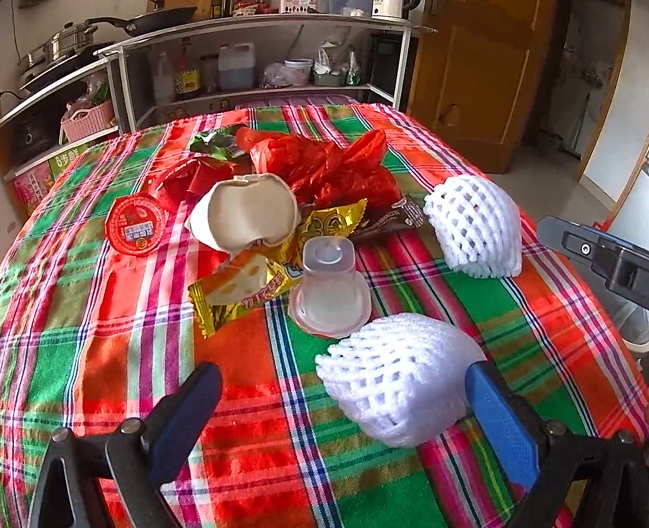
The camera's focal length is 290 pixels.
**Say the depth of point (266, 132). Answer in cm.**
The camera is 18.3 centimeters from point (266, 132).

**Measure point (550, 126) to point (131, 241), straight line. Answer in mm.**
Best guess: 3517 millimeters.

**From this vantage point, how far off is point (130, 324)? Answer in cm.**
Approximately 14.6 centimeters.

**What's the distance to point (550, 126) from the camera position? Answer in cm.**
216.4 centimeters or so.

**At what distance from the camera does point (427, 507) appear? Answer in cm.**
Around 8.8 centimeters.

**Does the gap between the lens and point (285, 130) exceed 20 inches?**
nope

